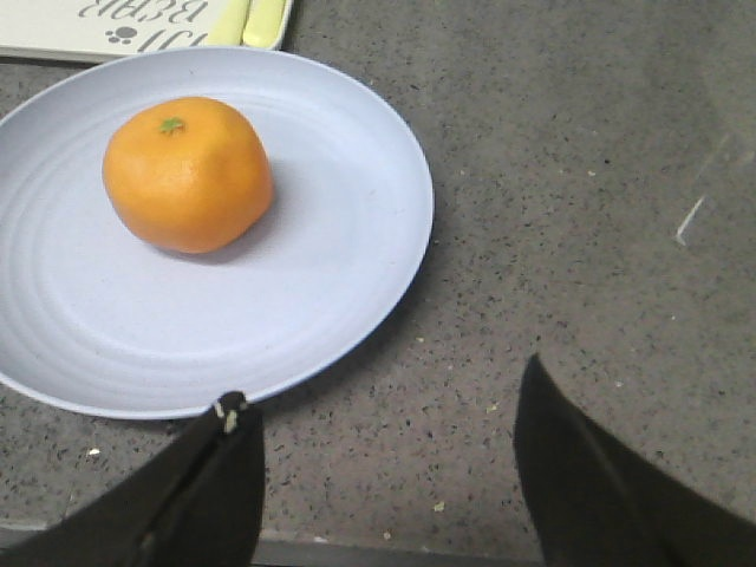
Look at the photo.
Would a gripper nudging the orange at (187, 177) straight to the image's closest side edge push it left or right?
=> left
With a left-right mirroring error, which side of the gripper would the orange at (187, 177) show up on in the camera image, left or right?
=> right
